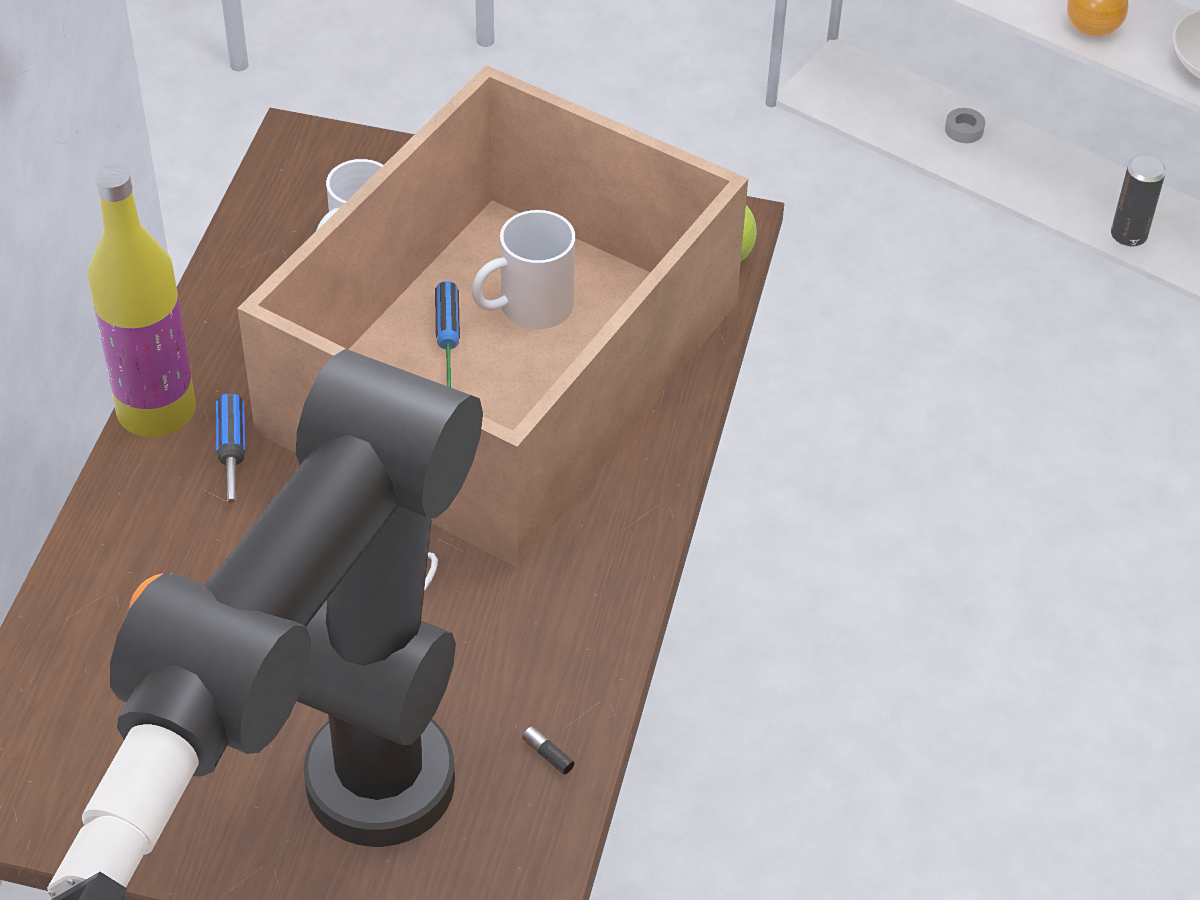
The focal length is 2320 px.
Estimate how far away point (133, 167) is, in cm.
258.0
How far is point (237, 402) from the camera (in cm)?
220.0
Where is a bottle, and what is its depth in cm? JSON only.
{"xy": [138, 316], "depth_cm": 207.7}
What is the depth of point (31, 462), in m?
2.460
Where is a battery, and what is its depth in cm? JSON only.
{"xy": [548, 750], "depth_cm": 196.6}
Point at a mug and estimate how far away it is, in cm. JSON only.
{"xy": [533, 270], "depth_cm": 223.6}
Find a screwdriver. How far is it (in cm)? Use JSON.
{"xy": [447, 320], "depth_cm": 227.3}
